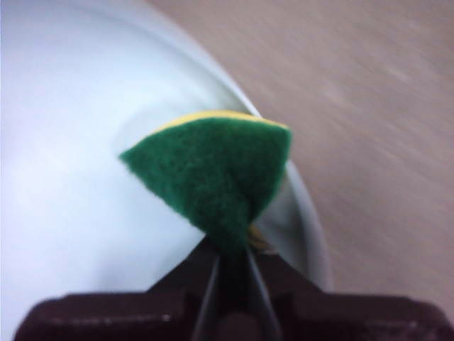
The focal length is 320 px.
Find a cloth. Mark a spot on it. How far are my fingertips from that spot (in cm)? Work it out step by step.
Where the fingertips would meet: pixel (232, 231), depth ≈ 13.4 cm
Cloth: pixel (213, 174), depth ≈ 10.4 cm
Ahead = object depth - fingertip depth = 10.4 - 13.4 = -3.0 cm
Right of the fingertips ≈ -0.6 cm
Down from the fingertips ≈ -2.4 cm
Total distance = sqrt(ahead^2 + right^2 + down^2) = sqrt((-3.0)^2 + (-0.6)^2 + (-2.4)^2) = 3.9 cm
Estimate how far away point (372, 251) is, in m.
0.286
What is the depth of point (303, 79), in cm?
34.9
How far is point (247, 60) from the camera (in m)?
0.350
